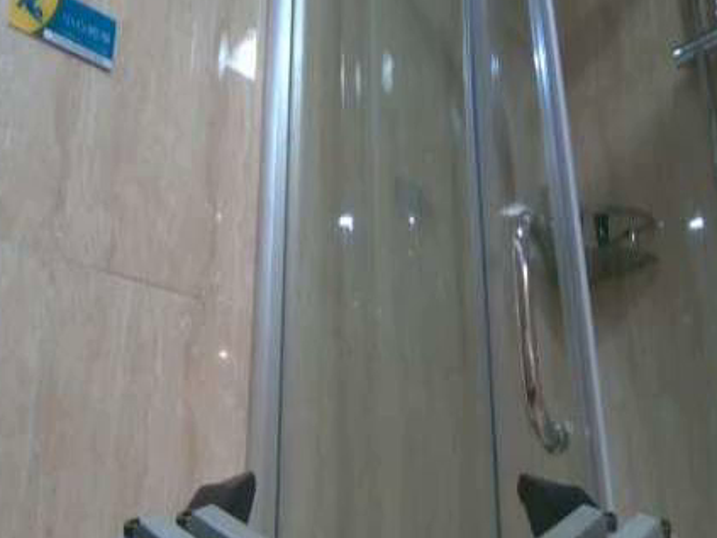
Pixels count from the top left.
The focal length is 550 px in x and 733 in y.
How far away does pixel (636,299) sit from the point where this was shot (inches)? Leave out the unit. 49.3
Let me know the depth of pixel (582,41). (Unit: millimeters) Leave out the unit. 1524
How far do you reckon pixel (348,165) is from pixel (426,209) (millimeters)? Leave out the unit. 167
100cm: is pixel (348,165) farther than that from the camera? No.
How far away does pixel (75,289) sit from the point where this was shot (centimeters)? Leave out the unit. 65.7
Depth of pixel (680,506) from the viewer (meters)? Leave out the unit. 1.083
